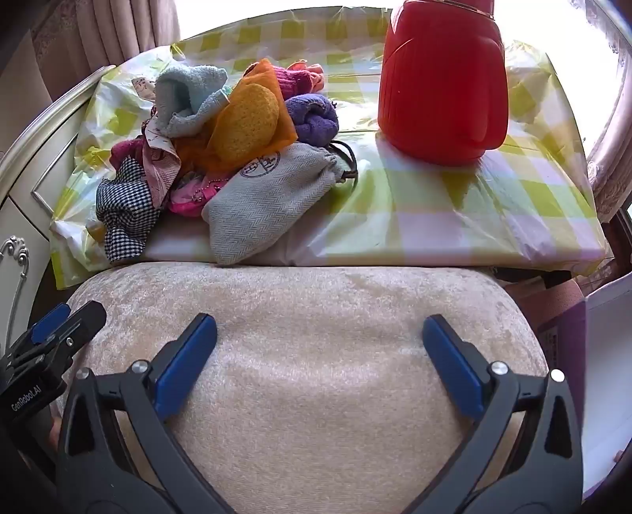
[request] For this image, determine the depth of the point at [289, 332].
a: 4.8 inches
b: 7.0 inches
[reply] a
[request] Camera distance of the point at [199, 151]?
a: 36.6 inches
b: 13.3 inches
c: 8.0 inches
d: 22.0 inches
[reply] c
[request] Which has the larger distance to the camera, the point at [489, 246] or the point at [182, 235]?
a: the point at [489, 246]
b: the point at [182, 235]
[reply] b
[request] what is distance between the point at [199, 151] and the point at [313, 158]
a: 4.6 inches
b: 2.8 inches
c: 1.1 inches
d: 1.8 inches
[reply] a
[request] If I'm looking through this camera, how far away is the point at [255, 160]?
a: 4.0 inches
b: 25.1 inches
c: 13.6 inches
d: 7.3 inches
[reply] d
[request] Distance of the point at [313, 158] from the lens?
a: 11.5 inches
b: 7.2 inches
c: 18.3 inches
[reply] b
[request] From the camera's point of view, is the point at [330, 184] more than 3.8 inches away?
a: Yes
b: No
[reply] a
